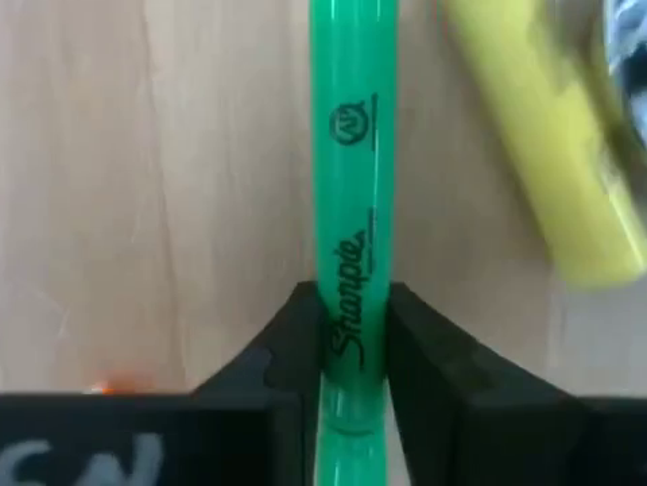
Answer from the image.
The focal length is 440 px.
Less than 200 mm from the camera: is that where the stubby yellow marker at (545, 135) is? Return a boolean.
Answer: True
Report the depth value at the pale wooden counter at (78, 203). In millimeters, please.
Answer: About 94 mm from the camera.
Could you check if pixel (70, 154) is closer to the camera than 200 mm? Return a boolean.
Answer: True
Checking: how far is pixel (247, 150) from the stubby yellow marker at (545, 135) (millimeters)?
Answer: About 63 mm apart.
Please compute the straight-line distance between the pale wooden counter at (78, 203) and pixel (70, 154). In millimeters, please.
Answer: About 11 mm, straight-line.
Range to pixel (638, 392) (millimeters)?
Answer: About 107 mm.
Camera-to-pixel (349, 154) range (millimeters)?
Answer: 82 mm from the camera.
